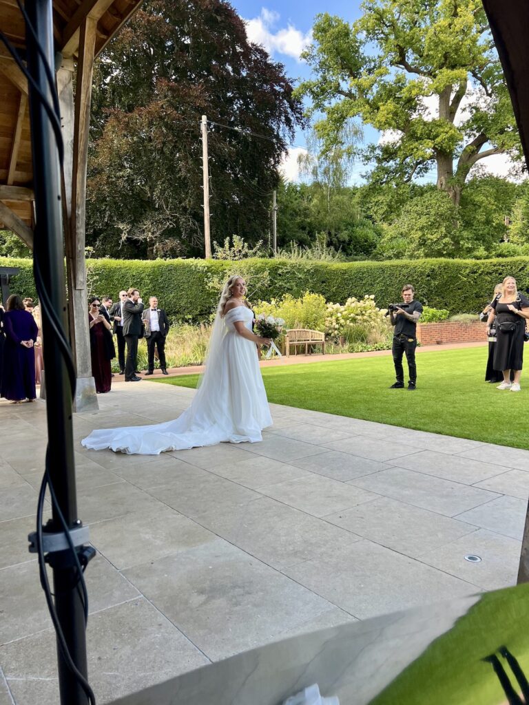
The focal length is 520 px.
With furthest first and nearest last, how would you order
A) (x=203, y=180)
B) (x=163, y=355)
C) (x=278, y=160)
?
(x=278, y=160), (x=203, y=180), (x=163, y=355)

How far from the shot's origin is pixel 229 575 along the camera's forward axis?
294 centimetres

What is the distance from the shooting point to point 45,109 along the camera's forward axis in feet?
3.60

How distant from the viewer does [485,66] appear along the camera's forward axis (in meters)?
24.3

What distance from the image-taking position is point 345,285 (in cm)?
2181

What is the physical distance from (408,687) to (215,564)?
252cm

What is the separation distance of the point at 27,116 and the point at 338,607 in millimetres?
7950

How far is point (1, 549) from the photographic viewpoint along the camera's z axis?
3379 mm

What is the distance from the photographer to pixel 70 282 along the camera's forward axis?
811 centimetres

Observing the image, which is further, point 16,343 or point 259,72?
point 259,72

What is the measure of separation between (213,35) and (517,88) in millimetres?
27676

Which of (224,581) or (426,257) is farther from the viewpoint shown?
(426,257)

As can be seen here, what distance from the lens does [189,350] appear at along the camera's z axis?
15.3 metres

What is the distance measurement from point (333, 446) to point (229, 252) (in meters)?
15.6

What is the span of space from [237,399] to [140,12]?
2397 cm

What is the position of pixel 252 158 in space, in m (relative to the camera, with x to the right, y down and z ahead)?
(-0.66, -10.57, 28.16)

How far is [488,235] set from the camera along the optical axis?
26.6 meters

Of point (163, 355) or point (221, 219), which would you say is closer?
point (163, 355)

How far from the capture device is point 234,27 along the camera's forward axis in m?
26.1

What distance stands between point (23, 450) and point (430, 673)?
608 cm

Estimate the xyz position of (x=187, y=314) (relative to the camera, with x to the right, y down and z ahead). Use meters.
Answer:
(-2.76, -1.36, 18.38)

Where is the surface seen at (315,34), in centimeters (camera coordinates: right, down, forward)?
(252, -1565, 2538)

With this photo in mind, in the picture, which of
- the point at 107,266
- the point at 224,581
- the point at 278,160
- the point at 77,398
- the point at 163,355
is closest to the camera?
the point at 224,581
